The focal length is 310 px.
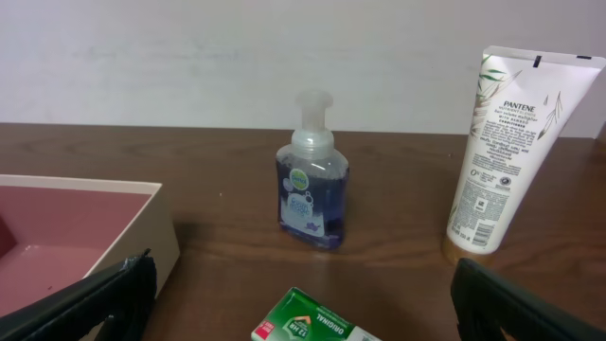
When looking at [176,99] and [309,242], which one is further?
[176,99]

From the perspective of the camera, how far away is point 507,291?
71mm

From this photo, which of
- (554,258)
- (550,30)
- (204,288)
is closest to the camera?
(204,288)

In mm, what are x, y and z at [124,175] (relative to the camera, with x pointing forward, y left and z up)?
(465, 267, -10)

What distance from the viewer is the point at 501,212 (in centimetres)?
27.6

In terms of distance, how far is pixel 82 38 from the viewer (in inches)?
21.53

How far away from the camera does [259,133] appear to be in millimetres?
605

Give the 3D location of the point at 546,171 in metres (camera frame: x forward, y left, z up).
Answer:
(0.490, -0.397, -0.004)

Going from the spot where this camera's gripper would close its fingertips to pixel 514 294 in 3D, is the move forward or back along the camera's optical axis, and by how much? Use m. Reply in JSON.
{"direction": "back", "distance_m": 0.025}

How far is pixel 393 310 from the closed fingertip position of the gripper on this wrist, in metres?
0.22

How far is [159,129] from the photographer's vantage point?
61.8cm

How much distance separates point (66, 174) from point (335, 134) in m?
0.45

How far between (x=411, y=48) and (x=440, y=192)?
0.26m

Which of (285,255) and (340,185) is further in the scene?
(285,255)

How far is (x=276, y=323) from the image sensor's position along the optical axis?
9.23 inches

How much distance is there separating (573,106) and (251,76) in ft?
1.53

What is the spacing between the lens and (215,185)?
1.469ft

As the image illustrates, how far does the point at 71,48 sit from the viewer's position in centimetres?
55.8

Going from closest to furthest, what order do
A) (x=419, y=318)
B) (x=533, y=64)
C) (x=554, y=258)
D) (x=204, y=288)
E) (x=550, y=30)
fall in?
(x=533, y=64) → (x=419, y=318) → (x=204, y=288) → (x=554, y=258) → (x=550, y=30)

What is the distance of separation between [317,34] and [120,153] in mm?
395

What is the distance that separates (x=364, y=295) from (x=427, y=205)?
179 mm

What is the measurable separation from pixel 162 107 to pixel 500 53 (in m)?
0.57

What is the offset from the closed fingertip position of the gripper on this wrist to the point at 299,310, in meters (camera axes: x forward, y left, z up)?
(0.149, 0.000, -0.077)

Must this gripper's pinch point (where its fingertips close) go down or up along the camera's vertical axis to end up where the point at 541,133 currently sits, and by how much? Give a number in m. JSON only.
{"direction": "up", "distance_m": 0.063}

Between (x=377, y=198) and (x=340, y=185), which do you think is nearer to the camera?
(x=340, y=185)

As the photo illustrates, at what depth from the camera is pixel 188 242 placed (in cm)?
34.5

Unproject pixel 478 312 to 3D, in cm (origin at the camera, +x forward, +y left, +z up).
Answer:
(8.2, -4.8, -3.8)
